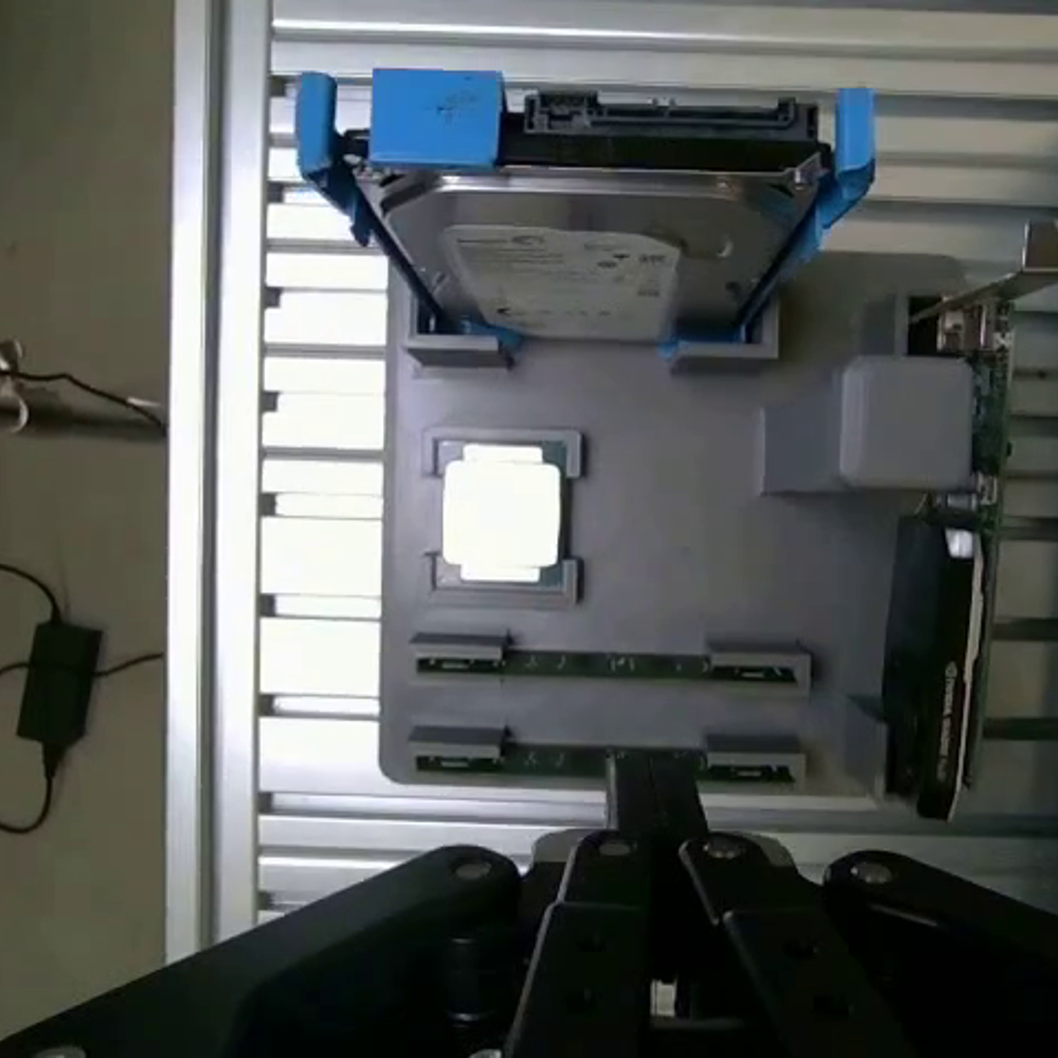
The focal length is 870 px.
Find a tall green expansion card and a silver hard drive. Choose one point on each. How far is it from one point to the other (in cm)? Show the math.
Tall green expansion card: pixel (948, 640), depth ≈ 25.6 cm
Silver hard drive: pixel (585, 252), depth ≈ 22.0 cm
Difference in the image plane ≈ 14.9 cm
Depth difference = 25.6 - 22.0 = 3.6 cm
Distance = √(difference in the image plane² + depth difference²) = √(14.9² + 3.6²) = 15.3 cm
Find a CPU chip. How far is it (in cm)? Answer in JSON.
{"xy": [501, 514], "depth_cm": 31.5}
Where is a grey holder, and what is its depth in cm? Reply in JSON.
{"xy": [629, 532], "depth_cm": 32.8}
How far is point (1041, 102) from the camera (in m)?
0.33
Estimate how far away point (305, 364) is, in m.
0.34
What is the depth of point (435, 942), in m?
0.10
